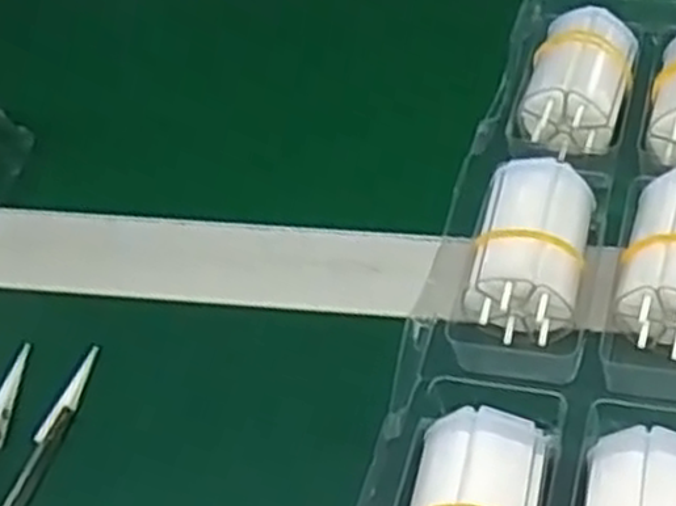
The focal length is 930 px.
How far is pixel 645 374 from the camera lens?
30.4 cm

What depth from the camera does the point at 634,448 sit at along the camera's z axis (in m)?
0.258

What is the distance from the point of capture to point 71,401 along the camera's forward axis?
361 millimetres

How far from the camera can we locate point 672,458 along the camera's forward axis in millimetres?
256
